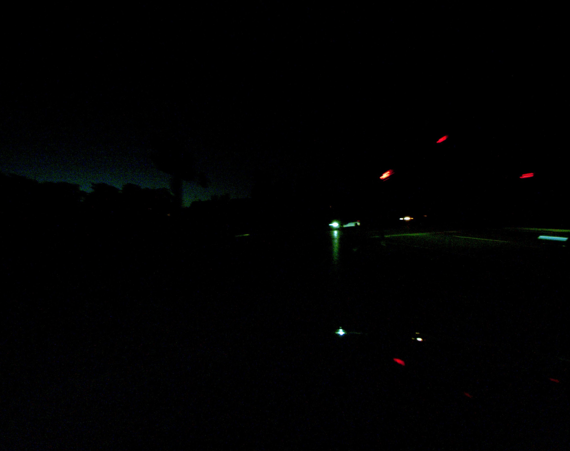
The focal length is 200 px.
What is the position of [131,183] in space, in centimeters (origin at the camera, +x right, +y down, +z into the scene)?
(-4889, -1410, 6324)

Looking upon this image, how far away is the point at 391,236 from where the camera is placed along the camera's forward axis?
1505 cm

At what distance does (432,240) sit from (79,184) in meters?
60.0

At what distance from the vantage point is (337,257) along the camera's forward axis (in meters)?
8.83

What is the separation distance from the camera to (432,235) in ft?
47.1

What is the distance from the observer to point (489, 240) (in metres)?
10.9

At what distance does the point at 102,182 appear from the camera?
4042 cm

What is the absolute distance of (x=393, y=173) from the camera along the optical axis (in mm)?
47843

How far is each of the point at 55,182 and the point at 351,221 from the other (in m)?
57.0

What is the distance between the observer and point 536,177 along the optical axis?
1296cm

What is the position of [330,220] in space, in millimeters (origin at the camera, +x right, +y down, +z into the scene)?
(8898, -1455, 40441)

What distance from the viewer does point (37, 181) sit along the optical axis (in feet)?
133

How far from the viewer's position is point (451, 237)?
12.6 meters

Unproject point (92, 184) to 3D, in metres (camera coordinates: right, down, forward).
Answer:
(-36.23, -8.08, 37.53)
